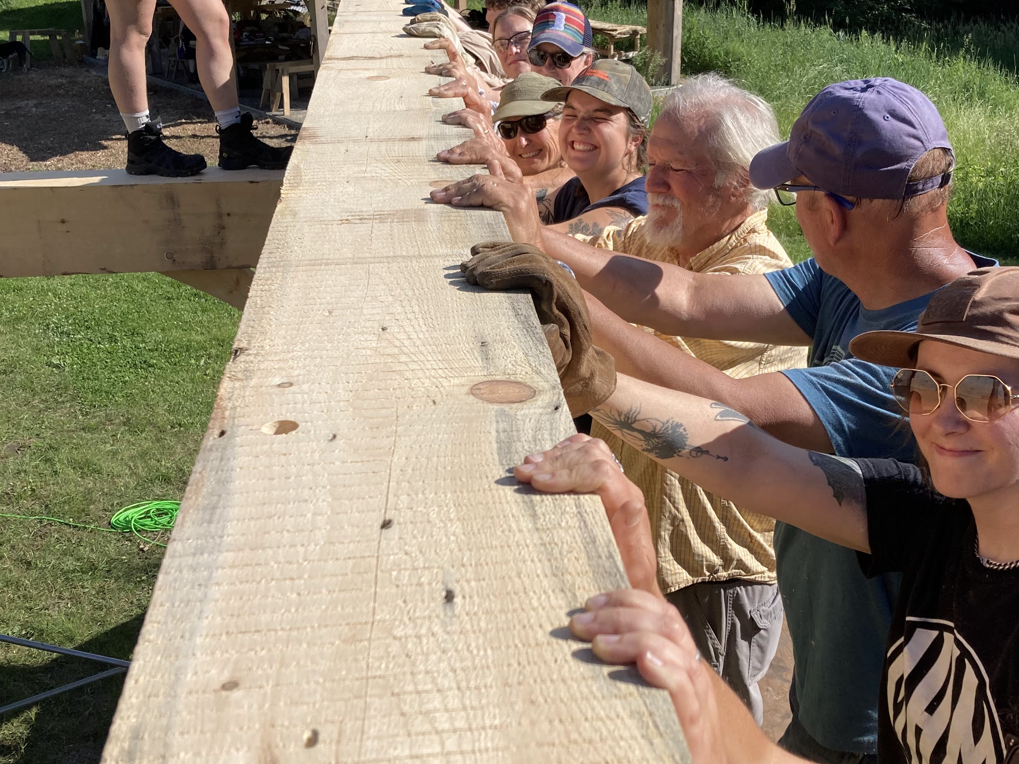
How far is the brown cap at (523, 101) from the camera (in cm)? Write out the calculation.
Endpoints: (493, 112), (561, 112)
True span: about 16.6 cm
Apparent span = 561 - 493 = 68 px
Focal length: about 1290 px
Depth = focal length * true span / apparent span = 1290 * 16.6 / 68 = 314.9 cm
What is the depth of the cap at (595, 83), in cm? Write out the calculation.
Endpoints: (542, 93), (649, 120)
True span: about 23.1 cm
Apparent span = sqrt((649 - 542)^2 + (120 - 93)^2) = 110 px
Depth = focal length * true span / apparent span = 1290 * 23.1 / 110 = 270.9 cm
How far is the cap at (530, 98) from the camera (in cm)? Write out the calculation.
Endpoints: (492, 116), (561, 109)
True span: about 17.0 cm
Apparent span = sqrt((561 - 492)^2 + (116 - 109)^2) = 69 px
Depth = focal length * true span / apparent span = 1290 * 17.0 / 69 = 317.8 cm
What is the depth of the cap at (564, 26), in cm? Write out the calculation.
Endpoints: (531, 30), (591, 30)
True span: about 16.8 cm
Apparent span = 591 - 531 = 60 px
Depth = focal length * true span / apparent span = 1290 * 16.8 / 60 = 361.2 cm
